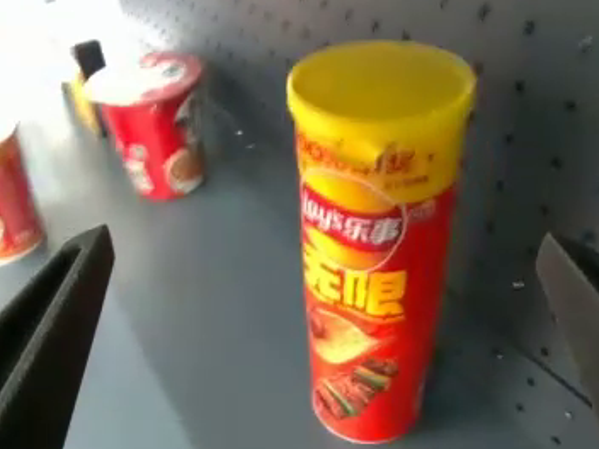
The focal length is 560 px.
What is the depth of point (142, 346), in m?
0.40
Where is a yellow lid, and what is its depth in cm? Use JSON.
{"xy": [382, 82], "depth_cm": 20.4}
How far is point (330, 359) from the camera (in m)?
0.29
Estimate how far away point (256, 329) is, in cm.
40.1
